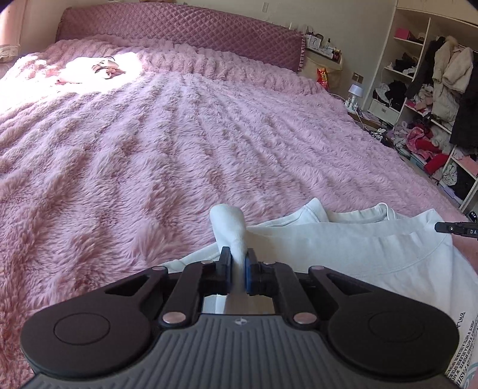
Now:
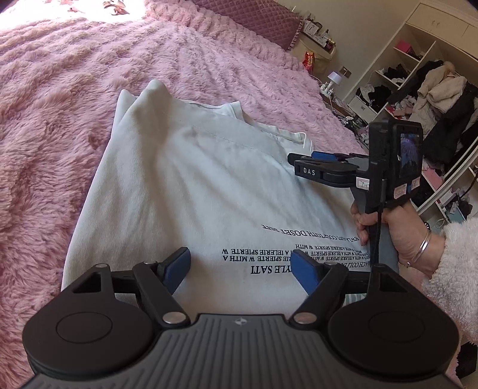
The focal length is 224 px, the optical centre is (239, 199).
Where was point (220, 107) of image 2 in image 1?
[299, 216]
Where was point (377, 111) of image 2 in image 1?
[399, 110]
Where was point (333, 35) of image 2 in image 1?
[335, 43]
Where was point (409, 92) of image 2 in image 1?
[423, 80]
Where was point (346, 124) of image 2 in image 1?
[381, 139]
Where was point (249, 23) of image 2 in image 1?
[252, 53]
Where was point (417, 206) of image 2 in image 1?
[462, 199]
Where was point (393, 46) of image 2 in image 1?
[392, 36]
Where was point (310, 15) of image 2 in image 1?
[308, 28]
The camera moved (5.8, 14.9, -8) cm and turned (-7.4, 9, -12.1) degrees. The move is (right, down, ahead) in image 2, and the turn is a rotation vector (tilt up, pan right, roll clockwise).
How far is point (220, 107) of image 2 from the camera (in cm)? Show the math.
Same point in image 1: (299, 216)
Lens distortion: too large to triangulate
Depth by eye: about 34.4 cm
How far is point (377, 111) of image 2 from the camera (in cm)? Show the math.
Same point in image 1: (399, 110)
Lens distortion: too large to triangulate
Depth by eye: about 210.1 cm
